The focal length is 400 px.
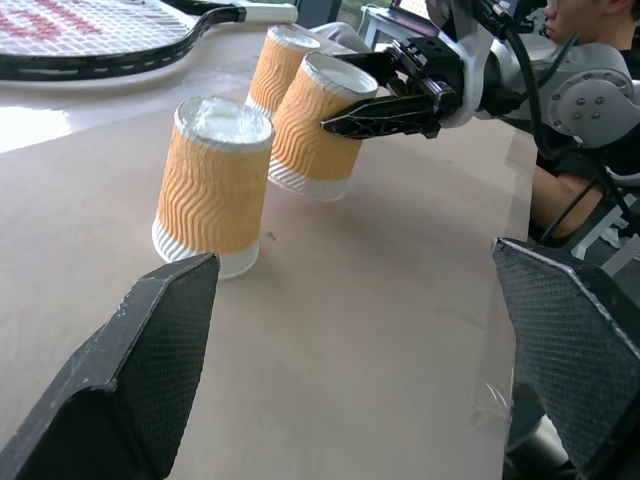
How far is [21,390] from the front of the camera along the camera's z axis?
153mm

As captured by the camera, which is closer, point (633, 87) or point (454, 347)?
point (454, 347)

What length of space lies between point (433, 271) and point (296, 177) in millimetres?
126

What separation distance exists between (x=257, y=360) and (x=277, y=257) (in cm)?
8.0

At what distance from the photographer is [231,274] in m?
0.234

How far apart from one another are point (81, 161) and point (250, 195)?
14.7cm

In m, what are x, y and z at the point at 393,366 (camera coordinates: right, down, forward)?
(0.041, 0.069, 0.218)

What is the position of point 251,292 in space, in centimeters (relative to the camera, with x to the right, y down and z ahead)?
(-4.0, 2.9, 22.9)

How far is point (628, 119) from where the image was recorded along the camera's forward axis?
11.98 inches

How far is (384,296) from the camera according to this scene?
26.1 centimetres

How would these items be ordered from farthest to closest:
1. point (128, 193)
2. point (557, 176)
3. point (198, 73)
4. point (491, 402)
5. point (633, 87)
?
1. point (557, 176)
2. point (198, 73)
3. point (633, 87)
4. point (128, 193)
5. point (491, 402)

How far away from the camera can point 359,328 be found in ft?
0.761

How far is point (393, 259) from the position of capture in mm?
294

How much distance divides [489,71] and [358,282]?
0.618ft

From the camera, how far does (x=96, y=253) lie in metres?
0.216

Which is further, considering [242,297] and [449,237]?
[449,237]

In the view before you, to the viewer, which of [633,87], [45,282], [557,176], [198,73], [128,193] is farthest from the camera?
[557,176]

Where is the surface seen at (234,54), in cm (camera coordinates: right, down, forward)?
(-11.6, -25.6, 52.9)

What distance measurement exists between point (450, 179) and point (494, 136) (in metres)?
0.240

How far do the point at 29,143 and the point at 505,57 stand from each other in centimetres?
34.8

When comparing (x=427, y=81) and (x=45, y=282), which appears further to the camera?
(x=427, y=81)

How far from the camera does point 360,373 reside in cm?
20.7

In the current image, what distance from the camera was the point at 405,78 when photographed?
313 millimetres
